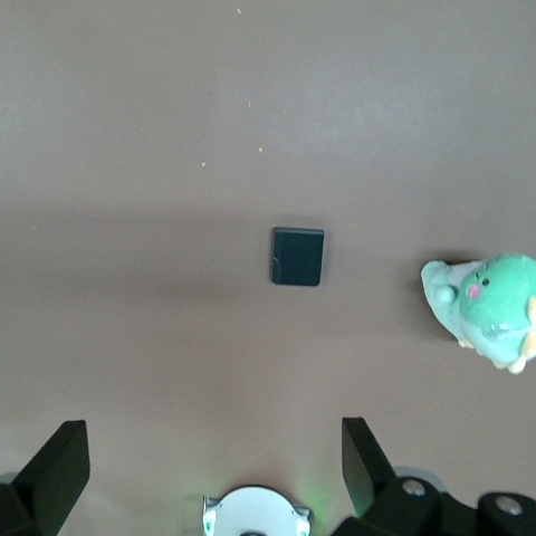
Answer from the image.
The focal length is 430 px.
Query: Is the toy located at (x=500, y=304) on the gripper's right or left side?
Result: right
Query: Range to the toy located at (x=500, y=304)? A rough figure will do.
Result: 46 centimetres
